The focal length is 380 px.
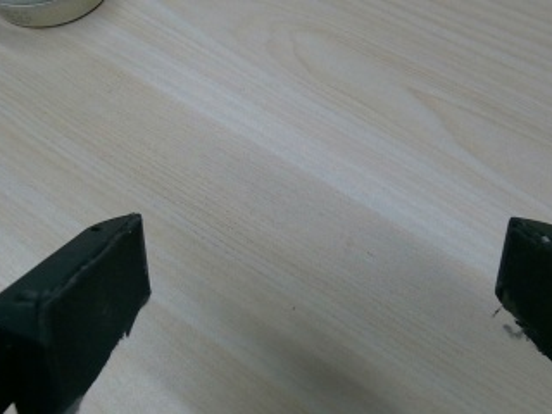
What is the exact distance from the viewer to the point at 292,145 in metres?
0.176

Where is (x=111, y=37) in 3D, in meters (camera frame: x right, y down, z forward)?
(-0.088, -0.091, 0.201)

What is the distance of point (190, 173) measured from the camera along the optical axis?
0.559ft

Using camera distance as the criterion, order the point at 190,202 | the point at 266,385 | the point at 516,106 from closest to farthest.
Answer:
the point at 266,385 < the point at 190,202 < the point at 516,106

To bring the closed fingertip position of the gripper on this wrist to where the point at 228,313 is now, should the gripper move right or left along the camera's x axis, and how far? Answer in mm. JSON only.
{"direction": "left", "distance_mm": 31}

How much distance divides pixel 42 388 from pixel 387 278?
0.406 feet

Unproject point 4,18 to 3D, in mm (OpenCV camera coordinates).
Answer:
(-147, -102, 206)

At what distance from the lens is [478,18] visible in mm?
208

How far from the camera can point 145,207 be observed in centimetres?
16.4

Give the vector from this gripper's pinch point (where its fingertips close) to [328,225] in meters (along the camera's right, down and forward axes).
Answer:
(0.010, 0.001, 0.049)

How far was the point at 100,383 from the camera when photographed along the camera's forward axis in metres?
0.137

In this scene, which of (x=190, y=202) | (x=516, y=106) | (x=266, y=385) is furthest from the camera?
(x=516, y=106)

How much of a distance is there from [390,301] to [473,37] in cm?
15.6

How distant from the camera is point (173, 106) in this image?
18.4cm

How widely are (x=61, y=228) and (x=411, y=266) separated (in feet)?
0.486

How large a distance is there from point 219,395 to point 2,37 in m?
0.211

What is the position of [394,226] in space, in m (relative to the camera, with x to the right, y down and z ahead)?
(0.051, 0.009, 0.161)

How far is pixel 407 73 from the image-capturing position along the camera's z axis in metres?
0.193

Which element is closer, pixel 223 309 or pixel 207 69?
pixel 223 309

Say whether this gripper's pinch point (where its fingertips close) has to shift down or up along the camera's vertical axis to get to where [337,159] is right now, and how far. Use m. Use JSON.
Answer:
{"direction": "up", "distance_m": 0.028}

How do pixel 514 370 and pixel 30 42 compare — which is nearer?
pixel 514 370

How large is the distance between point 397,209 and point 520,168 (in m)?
0.065

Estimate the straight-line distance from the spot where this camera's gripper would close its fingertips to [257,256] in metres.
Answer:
0.050

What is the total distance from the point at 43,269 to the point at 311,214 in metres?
0.112

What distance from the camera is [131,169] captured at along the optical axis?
0.171 meters

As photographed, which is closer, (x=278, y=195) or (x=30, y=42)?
(x=278, y=195)

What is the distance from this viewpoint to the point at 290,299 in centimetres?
14.9
